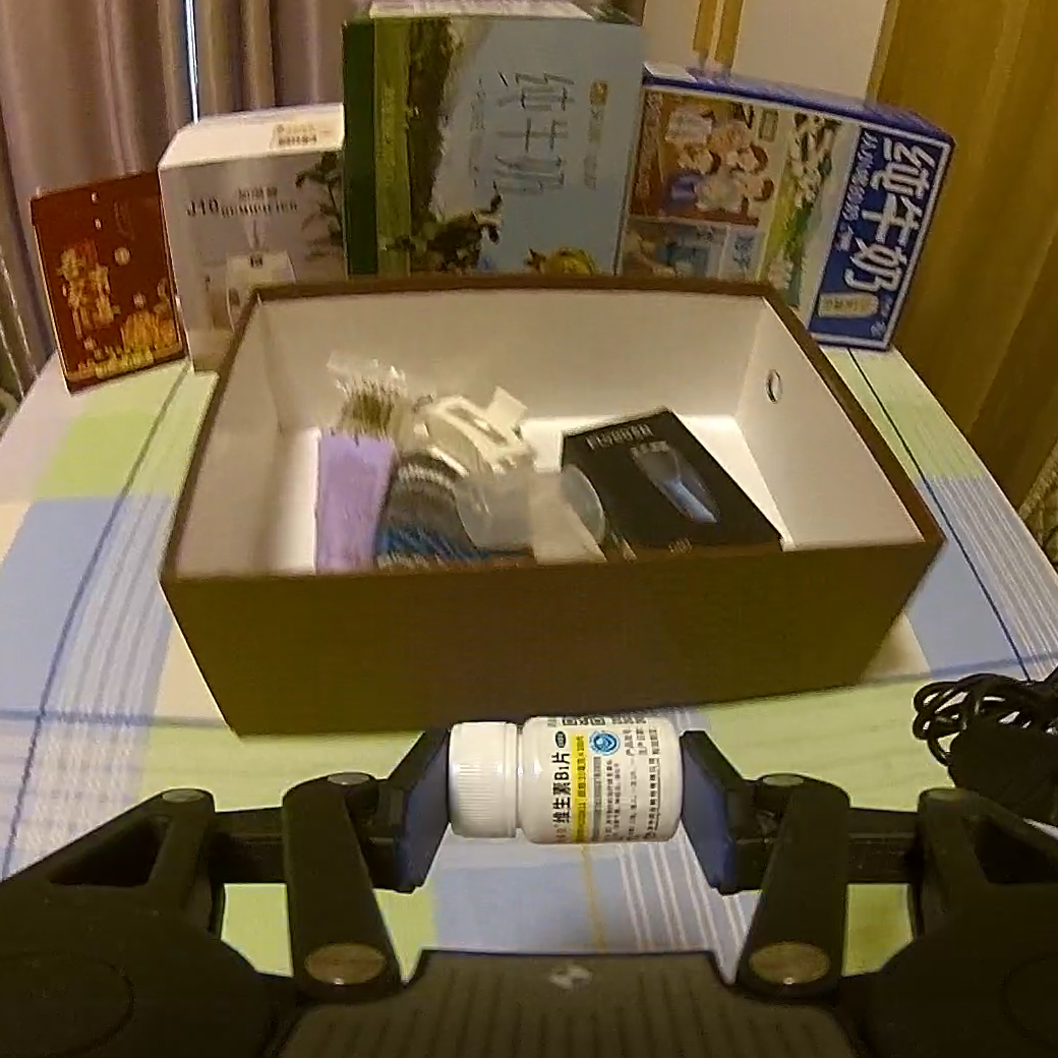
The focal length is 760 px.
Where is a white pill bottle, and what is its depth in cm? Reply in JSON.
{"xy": [550, 777], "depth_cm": 13.8}
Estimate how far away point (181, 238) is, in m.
0.455
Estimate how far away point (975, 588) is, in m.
0.466
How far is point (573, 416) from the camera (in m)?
0.533
